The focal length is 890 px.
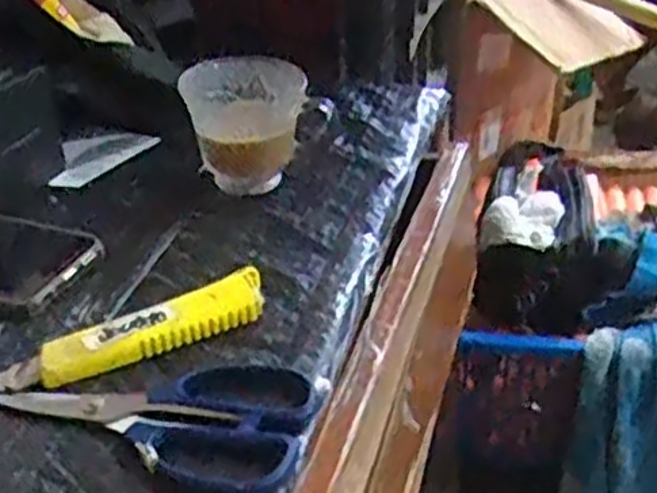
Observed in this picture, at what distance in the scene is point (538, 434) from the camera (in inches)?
40.24

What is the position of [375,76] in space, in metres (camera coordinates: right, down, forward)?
(0.048, -0.172, 0.900)

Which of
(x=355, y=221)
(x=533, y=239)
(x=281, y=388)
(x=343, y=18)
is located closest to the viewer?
(x=281, y=388)

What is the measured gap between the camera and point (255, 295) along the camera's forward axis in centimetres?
50.5

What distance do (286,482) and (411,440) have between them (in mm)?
193

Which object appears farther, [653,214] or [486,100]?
[486,100]

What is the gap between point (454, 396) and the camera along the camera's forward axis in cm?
104.6

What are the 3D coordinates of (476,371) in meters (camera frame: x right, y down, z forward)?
(0.168, 0.143, 1.011)

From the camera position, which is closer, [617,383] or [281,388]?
[281,388]

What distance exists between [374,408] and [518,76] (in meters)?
0.90

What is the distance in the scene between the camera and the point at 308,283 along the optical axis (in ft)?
1.77

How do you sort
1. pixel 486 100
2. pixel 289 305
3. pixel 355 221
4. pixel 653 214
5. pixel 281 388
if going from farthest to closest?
pixel 486 100 > pixel 653 214 > pixel 355 221 > pixel 289 305 > pixel 281 388

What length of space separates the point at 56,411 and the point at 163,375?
0.06 metres

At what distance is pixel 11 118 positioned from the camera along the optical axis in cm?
60.3

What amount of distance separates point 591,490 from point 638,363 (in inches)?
6.67

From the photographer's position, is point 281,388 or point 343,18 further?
point 343,18

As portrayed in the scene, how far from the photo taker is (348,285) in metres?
0.54

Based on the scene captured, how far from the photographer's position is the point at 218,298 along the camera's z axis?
1.651 feet

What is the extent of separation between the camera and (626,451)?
0.94m

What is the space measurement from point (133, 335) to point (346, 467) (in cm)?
13.4

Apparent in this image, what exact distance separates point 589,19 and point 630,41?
74mm

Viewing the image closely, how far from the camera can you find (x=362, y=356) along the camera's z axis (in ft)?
1.73

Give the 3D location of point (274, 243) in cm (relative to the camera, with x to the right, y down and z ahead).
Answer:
(-3.5, -0.2, 57.9)
